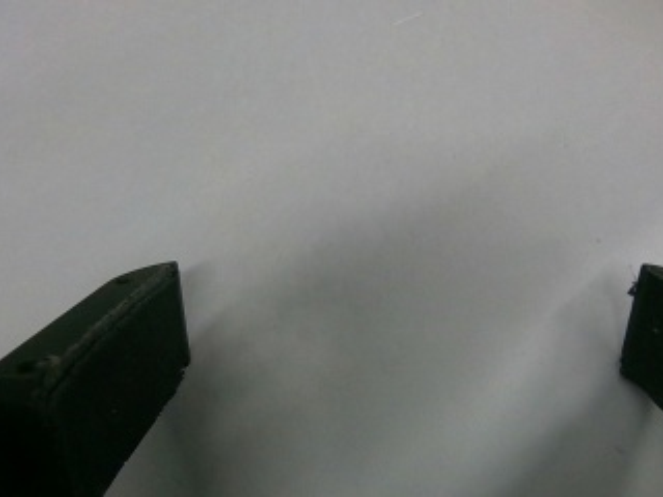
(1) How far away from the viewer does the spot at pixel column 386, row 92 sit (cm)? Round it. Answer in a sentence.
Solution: I'd estimate 14 cm.
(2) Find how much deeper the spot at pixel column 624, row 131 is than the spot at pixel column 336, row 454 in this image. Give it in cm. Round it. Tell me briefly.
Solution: Looks like 3 cm.
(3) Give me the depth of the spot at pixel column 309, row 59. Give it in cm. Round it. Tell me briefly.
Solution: Close to 15 cm.
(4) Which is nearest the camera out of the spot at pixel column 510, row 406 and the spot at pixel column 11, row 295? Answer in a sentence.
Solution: The spot at pixel column 510, row 406 is closer to the camera.
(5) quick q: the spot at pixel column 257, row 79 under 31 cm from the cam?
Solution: Yes.
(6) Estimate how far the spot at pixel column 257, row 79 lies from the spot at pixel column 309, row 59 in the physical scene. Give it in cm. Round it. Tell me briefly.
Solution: Roughly 2 cm in a straight line.
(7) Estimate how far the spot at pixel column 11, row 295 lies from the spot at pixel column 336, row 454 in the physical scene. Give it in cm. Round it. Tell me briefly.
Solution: Around 9 cm, point to point.
